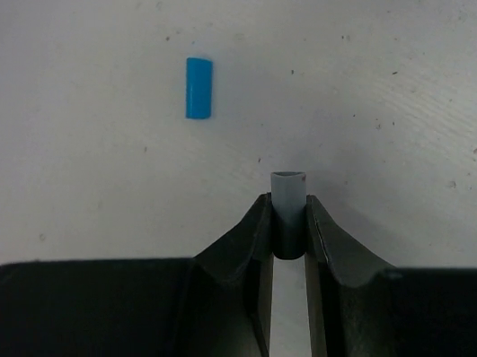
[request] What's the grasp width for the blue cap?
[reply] 12 mm.
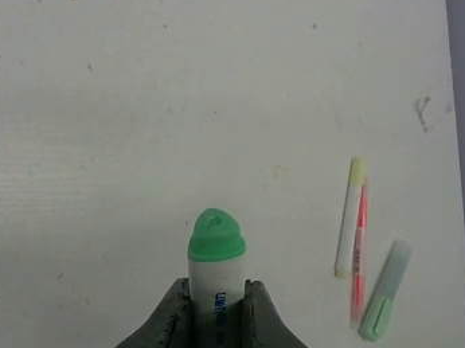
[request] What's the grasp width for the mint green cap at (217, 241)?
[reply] 11 mm.
